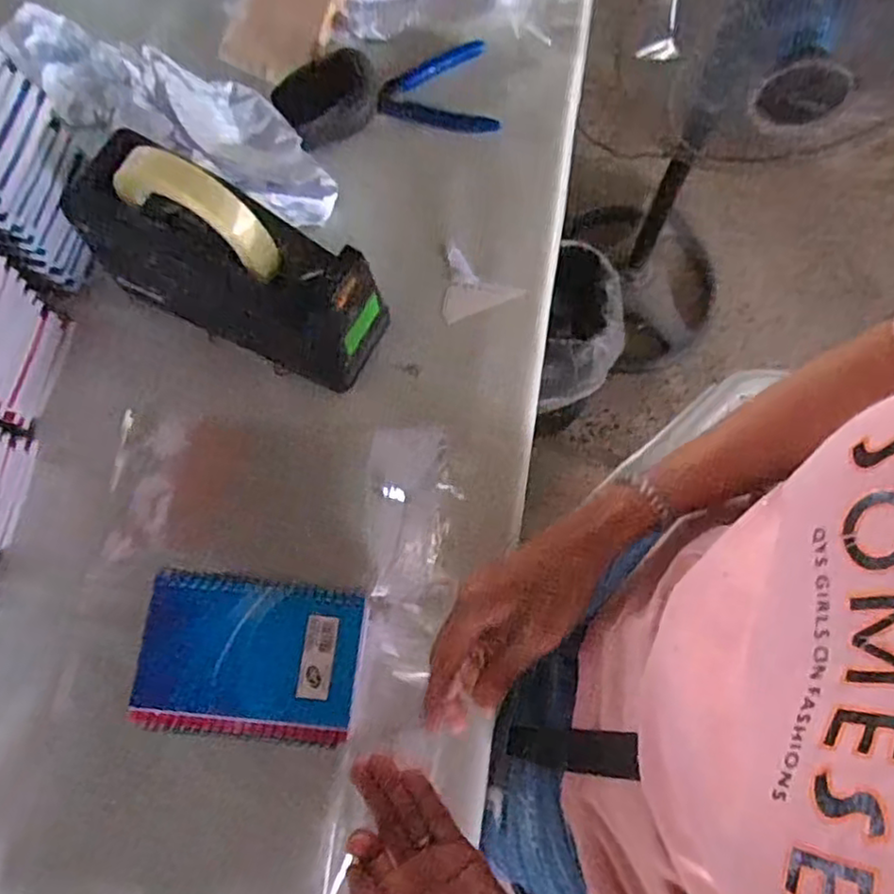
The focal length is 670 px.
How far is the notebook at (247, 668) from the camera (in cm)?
41.3
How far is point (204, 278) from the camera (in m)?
0.430
